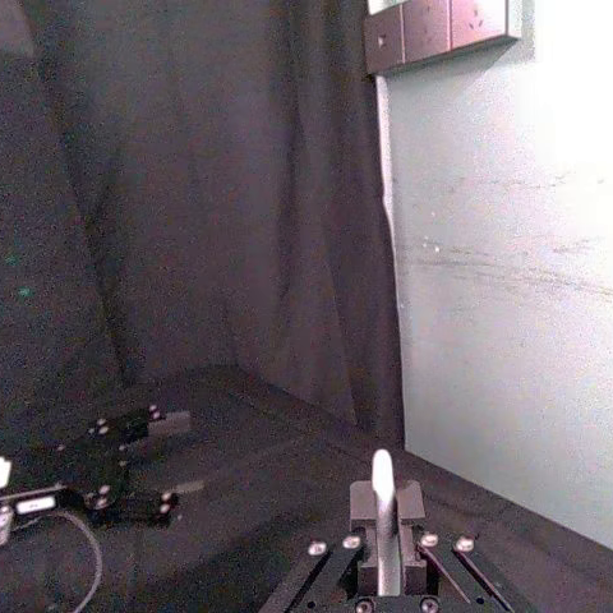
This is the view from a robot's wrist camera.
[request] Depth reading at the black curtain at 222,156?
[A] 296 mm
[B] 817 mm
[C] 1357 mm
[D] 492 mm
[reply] B
